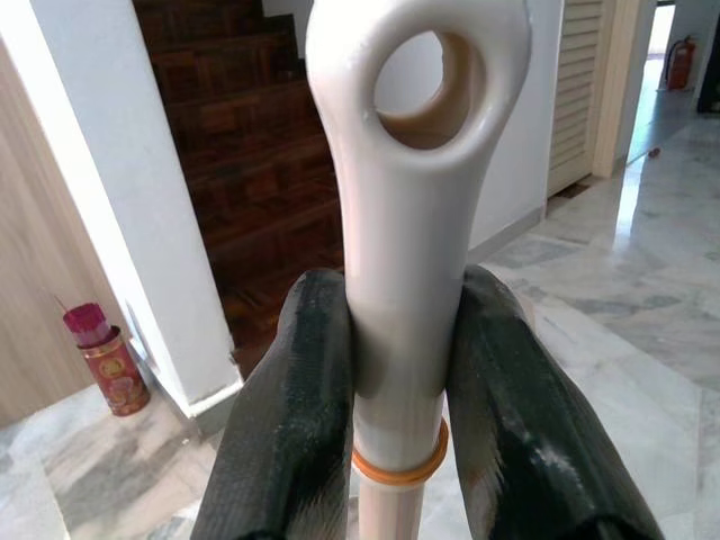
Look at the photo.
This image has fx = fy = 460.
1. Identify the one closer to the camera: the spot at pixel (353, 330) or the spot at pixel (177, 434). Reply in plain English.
Pretty sure it's the spot at pixel (353, 330).
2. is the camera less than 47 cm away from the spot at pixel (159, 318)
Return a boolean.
false
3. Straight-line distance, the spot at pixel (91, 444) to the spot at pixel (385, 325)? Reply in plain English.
roughly 139.1 cm
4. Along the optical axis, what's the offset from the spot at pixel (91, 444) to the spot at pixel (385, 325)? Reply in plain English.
My estimate is -111.0 cm.
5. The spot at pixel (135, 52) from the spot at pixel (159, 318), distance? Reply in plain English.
Best guess: 52.6 cm.
